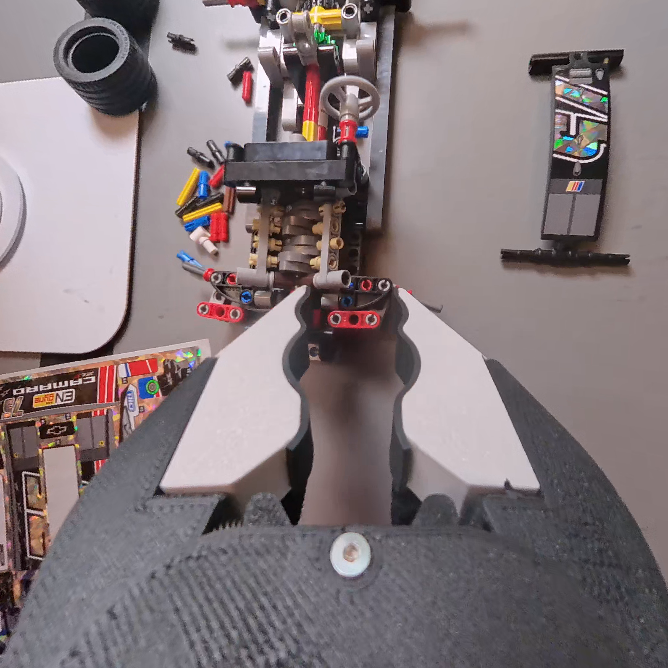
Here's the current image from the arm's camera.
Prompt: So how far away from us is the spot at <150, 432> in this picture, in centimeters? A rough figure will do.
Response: Approximately 8 centimeters.

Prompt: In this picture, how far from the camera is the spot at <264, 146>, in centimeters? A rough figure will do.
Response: Close to 14 centimeters.

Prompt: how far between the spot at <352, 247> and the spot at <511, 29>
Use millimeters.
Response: Best guess: 142 millimeters.

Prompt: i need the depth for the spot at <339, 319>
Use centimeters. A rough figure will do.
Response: 15 centimeters from the camera.

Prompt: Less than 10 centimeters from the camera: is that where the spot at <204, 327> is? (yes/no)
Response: No

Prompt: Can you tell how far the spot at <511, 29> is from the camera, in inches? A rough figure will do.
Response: Somewhere near 6 inches.

